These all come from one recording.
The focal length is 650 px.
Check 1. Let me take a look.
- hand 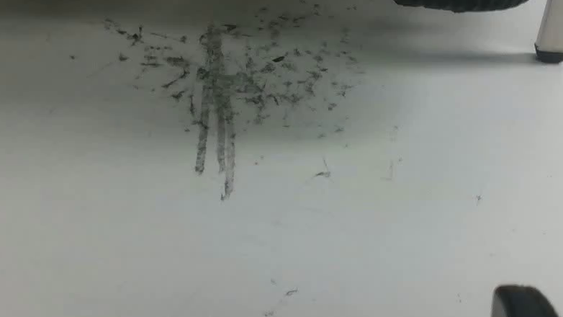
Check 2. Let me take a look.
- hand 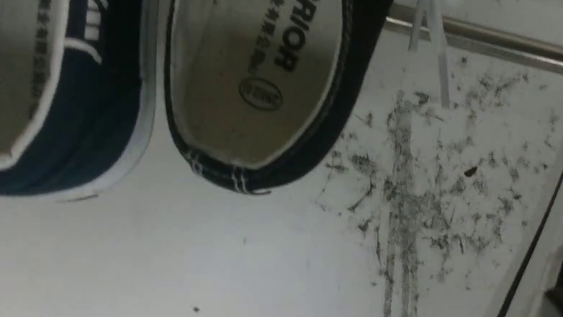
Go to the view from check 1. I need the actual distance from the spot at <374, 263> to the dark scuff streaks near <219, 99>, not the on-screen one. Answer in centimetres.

Around 13.5 cm.

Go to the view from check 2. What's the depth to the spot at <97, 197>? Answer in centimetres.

Around 35.1 cm.

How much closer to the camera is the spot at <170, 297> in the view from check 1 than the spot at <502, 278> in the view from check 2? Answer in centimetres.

8.2 cm.

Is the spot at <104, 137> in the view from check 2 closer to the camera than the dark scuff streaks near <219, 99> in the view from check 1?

Yep.

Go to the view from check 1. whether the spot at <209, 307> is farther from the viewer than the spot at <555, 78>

Nope.

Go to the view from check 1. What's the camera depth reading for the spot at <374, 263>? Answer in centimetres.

Around 26.6 cm.

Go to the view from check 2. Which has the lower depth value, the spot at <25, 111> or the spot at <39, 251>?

The spot at <25, 111>.

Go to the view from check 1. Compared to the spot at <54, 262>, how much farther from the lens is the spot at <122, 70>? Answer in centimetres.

Around 10.2 cm.

